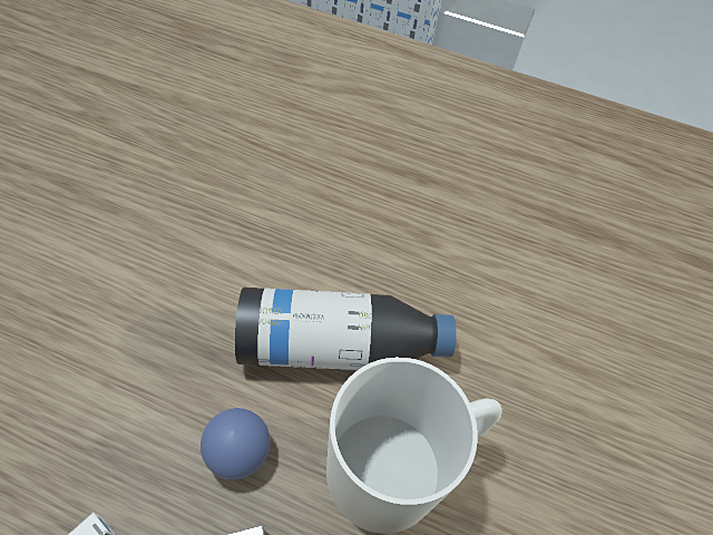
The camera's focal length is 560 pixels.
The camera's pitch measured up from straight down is 34°.
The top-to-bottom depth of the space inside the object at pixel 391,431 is 9 centimetres.
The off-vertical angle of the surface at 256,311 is 84°.
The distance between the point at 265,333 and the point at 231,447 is 7 centimetres.
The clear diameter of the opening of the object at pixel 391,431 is 7 centimetres.
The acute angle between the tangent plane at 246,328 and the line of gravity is 59°.
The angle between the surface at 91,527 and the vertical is 90°.
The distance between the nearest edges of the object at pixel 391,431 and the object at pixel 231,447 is 4 centimetres.
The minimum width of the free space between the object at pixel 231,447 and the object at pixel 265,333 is 3 centimetres.
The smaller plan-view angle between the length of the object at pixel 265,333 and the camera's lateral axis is 1°.
